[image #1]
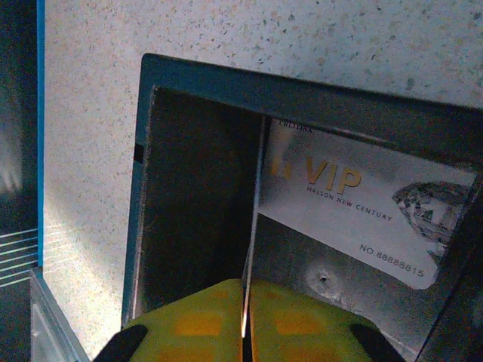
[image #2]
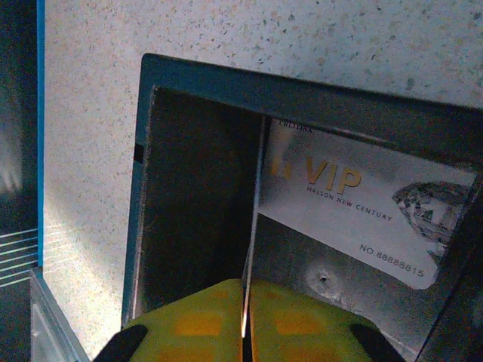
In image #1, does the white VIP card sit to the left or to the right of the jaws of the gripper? right
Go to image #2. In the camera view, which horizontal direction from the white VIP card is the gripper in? left
